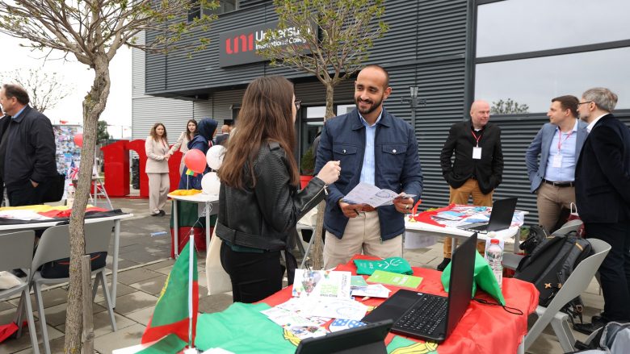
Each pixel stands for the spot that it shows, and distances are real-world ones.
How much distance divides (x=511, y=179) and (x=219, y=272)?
628 centimetres

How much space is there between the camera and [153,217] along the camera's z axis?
28.6ft

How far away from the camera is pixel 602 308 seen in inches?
150

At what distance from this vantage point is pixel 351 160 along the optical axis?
8.41ft

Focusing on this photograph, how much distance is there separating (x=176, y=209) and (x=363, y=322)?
4.42m

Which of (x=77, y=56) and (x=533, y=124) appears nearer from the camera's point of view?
(x=77, y=56)

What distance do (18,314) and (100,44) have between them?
231 centimetres

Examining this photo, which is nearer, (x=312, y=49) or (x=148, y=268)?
(x=312, y=49)

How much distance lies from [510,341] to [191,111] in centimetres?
1342

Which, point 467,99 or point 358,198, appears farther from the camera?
point 467,99

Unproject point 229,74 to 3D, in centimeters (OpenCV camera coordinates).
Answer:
(-226, -272, 1091)

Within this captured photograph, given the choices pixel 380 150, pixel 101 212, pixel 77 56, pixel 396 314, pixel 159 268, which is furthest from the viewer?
pixel 159 268

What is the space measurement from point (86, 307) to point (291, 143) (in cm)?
107

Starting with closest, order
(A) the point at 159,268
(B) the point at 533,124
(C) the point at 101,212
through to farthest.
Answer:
(C) the point at 101,212
(A) the point at 159,268
(B) the point at 533,124

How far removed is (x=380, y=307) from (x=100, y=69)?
1785mm

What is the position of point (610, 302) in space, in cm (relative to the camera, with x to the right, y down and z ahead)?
(223, 95, 312)

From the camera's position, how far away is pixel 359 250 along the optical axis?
2.64 meters

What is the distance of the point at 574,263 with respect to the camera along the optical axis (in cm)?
265

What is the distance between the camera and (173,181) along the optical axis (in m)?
11.5

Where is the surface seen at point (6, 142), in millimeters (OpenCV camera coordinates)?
(-3221, -362, 4297)

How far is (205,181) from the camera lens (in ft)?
17.2

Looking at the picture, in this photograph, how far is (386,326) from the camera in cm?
99

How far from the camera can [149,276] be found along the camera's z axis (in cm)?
473
